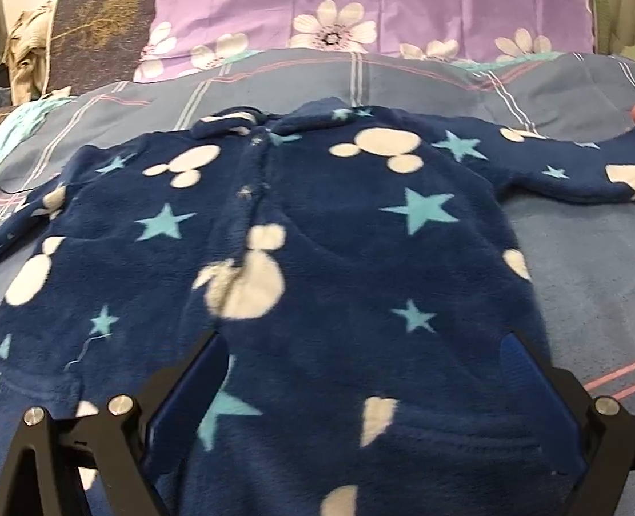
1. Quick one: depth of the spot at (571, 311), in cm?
18.1 cm.
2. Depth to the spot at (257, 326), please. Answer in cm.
19.3 cm.
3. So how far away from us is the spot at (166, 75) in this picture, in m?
0.874 m.
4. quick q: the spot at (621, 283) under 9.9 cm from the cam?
No.
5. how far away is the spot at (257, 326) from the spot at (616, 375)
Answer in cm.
22.0 cm.
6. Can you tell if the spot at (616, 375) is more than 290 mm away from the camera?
No.
